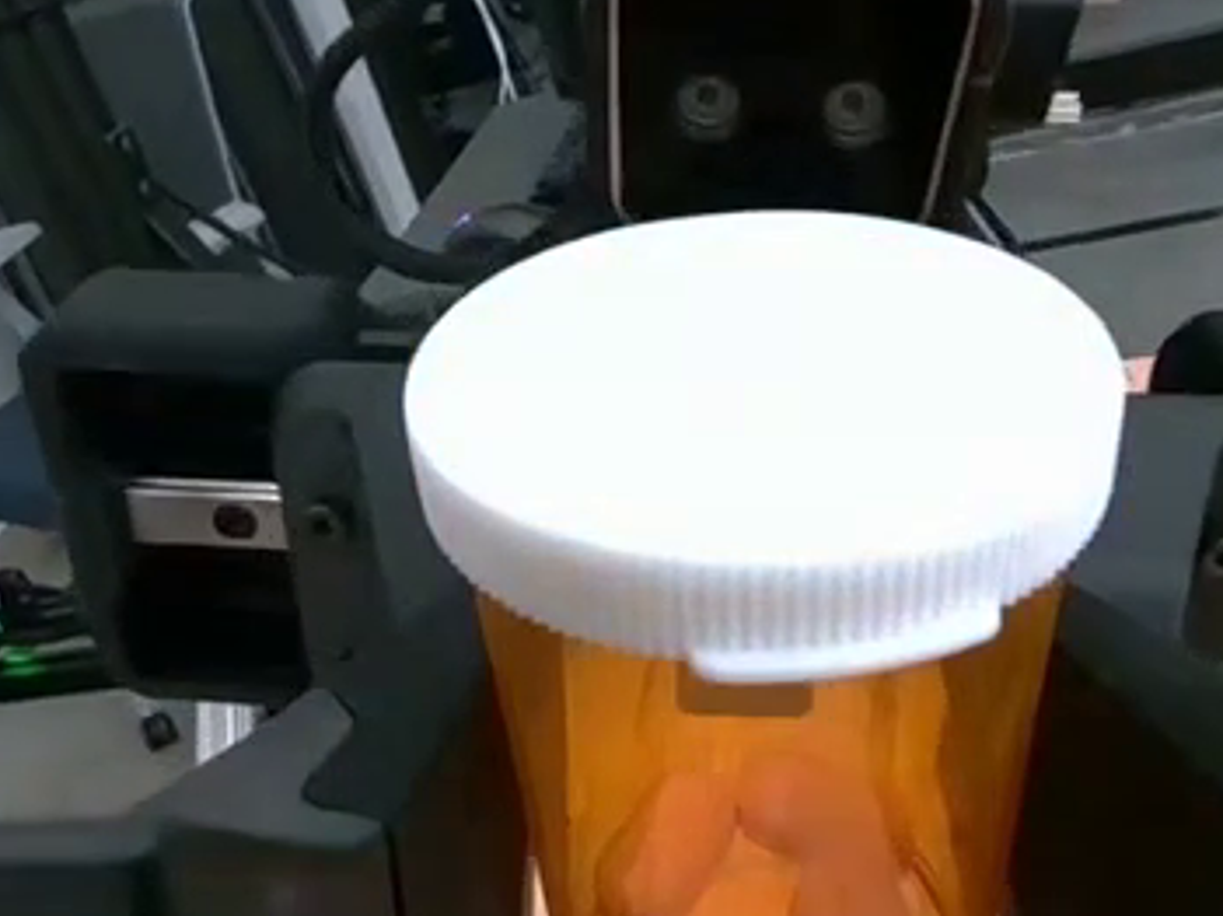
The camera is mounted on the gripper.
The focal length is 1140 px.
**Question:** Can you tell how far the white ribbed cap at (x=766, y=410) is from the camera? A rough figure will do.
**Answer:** 7 cm

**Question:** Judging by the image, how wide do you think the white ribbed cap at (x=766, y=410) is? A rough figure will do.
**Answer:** 4 cm

